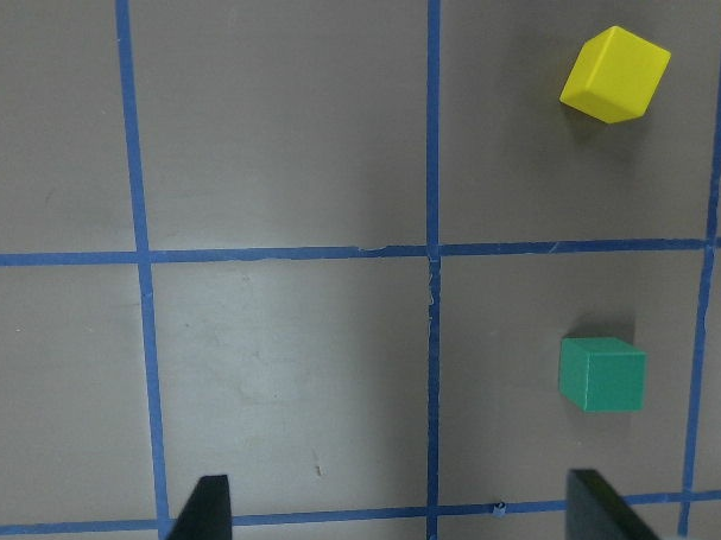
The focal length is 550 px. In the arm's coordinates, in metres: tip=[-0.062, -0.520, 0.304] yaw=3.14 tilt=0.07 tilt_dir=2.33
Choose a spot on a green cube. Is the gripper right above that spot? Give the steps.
Green cube: pixel (602, 374)
Spot straight below the gripper: (347, 296)
Gap right in the picture ≈ 0.201 m
Gap up in the picture ≈ -0.060 m
Picture right, in the arm's axes = (cos(yaw), sin(yaw)) = (cos(3.14), sin(3.14)) = (-1.000, 0.002)
Picture up, in the arm's axes = (-sin(yaw), cos(yaw)) = (-0.002, -1.000)
Move = gap right × picture right + gap up × picture up = 0.201 × (-1.000, 0.002) + (-0.060) × (-0.002, -1.000) = (-0.201, 0.060) m
Target = tip + move = (-0.062, -0.520) + (-0.201, 0.060) = (-0.263, -0.460) m
Length of the move = √((-0.201)² + 0.060²) = 0.210 m
Lined up (within 0.02 m)? 0.210 ≥ 0.02, so no
